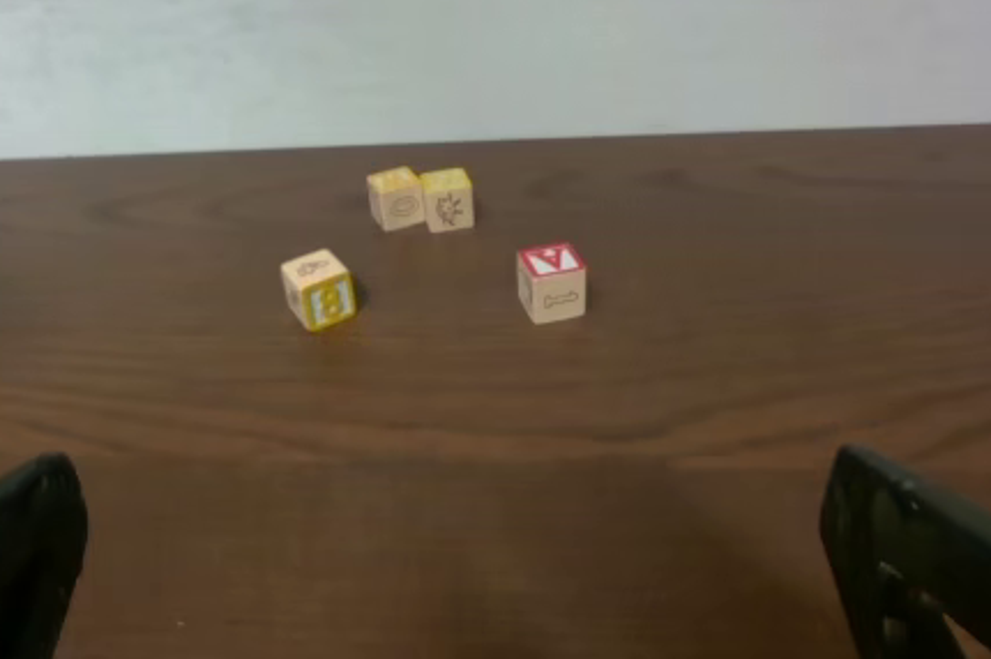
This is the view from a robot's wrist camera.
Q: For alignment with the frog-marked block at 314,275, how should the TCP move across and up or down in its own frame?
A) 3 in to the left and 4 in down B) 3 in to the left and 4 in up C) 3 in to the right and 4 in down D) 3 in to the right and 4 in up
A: A
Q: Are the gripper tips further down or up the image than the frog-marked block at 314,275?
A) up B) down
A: B
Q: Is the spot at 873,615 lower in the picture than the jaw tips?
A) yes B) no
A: A
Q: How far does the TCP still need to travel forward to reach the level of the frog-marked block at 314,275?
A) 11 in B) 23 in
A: A
